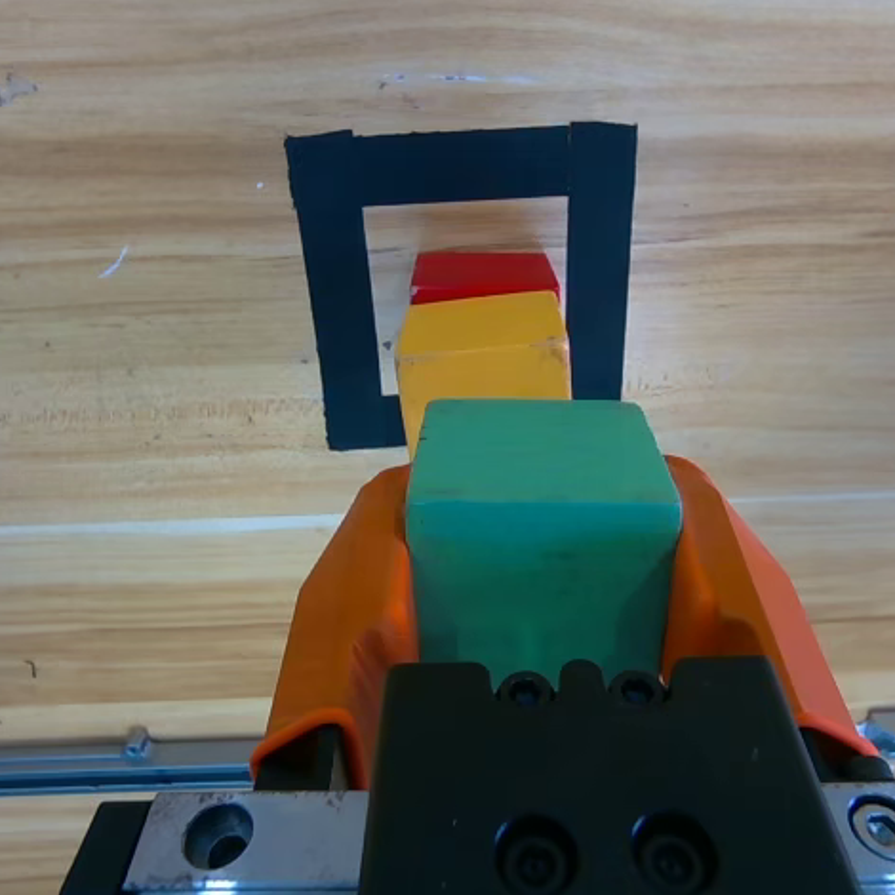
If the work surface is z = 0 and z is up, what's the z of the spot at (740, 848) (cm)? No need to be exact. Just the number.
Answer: 20
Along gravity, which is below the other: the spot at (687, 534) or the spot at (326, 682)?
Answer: spot at (687, 534)
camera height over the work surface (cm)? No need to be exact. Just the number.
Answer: 24
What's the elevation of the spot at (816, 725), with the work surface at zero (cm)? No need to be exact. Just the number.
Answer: 17
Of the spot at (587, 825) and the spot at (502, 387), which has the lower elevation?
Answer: spot at (502, 387)
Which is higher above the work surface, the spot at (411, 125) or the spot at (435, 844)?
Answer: spot at (435, 844)
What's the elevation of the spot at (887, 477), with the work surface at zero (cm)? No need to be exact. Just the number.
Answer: 0
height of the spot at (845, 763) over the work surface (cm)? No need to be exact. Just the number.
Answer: 18
